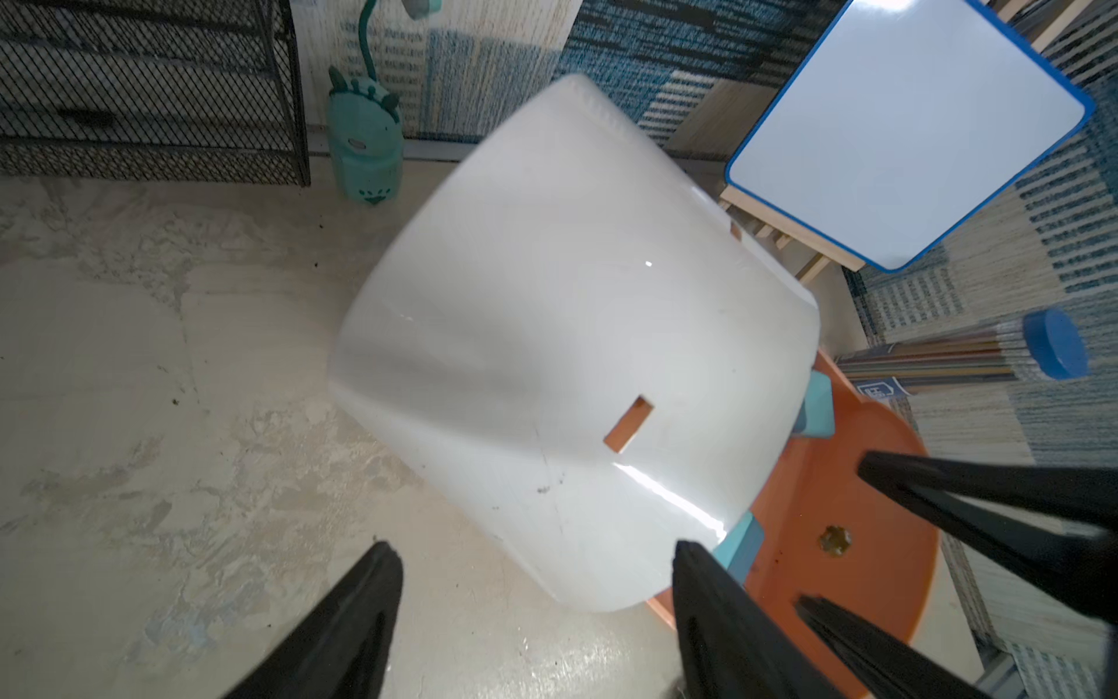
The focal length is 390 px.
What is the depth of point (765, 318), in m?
0.162
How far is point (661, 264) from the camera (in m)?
0.150
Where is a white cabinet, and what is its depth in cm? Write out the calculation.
Pixel: (574, 332)
Opposite edges: (422, 206), (753, 501)
Size in pixels = √((753 - 422)² + (501 - 206)²) = 443 px
True size ≈ 15.7 cm
Depth = focal length × true size / size in pixels = 390 × 15.7 / 443 = 13.8 cm
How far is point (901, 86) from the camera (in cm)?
38.3
